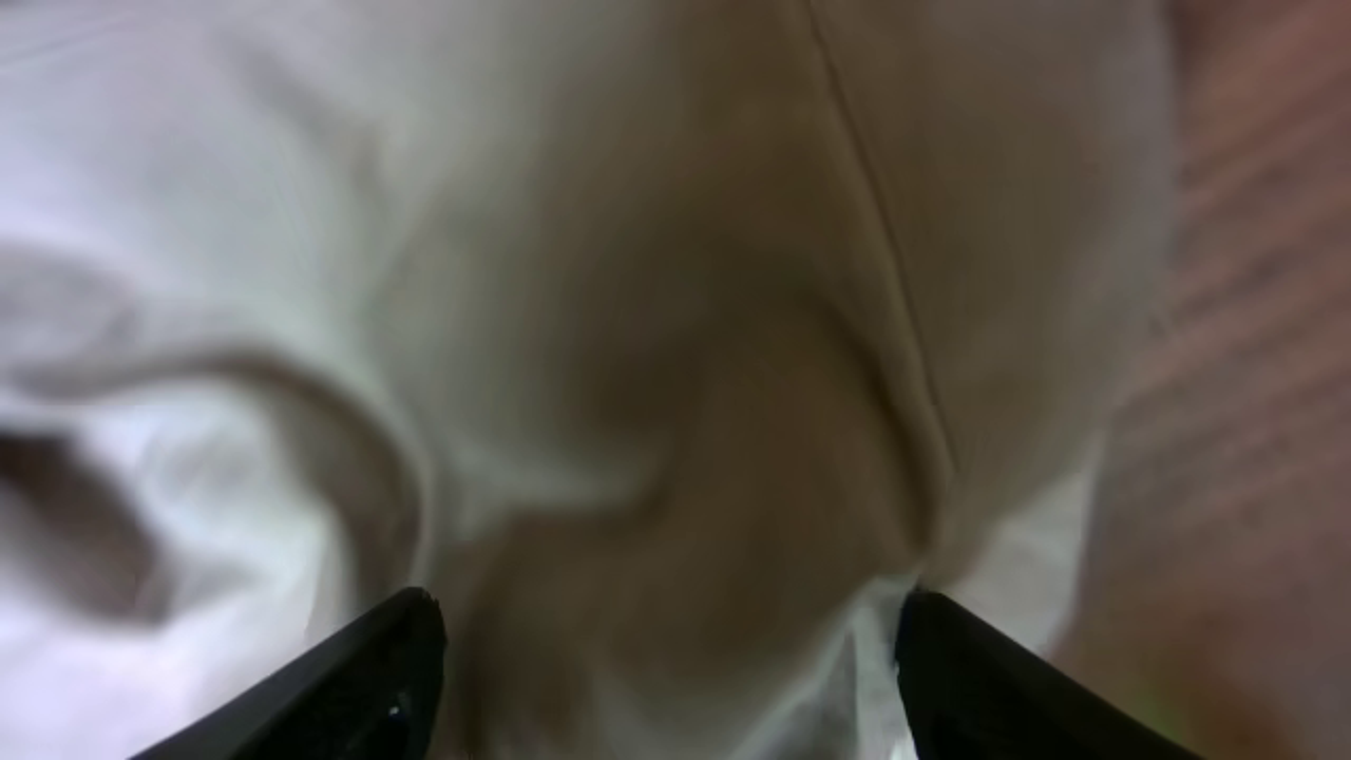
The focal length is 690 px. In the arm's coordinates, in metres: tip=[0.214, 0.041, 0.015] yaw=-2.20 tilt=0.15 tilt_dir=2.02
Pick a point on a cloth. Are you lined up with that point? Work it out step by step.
Cloth: pixel (587, 313)
Going straight down, the gripper lands at: (678, 514)
Gap right in the picture: about -0.014 m
Gap up in the picture: about 0.034 m
Picture right, in the arm's axes = (cos(yaw), sin(yaw)) = (cos(-2.20), sin(-2.20)) = (-0.589, -0.808)
Picture up, in the arm's axes = (-sin(yaw), cos(yaw)) = (0.808, -0.589)
Move = gap right * picture right + gap up * picture up = -0.014 * (-0.589, -0.808) + 0.034 * (0.808, -0.589) = (0.036, -0.009) m
Target = tip + move = (0.214, 0.041) + (0.036, -0.009) = (0.250, 0.032) m
Length of the move = sqrt(0.036^2 + (-0.009)^2) = 0.037 m
Lined up (within 0.02 m)? 0.037 >= 0.02, so no
